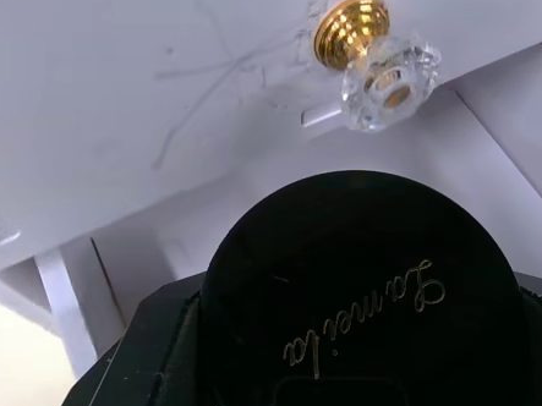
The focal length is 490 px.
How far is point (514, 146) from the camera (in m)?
0.181
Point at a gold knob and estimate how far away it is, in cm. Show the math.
Location: (346, 32)
Opposite edges: (320, 59), (382, 0)
Apparent size = sqrt((382 - 320)**2 + (59 - 0)**2) = 86 px
True size ~ 1.6 cm
Depth = focal length * true size / apparent size = 490 * 1.6 / 86 = 9.1 cm
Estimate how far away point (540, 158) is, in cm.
17.6
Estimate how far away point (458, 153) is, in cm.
18.2
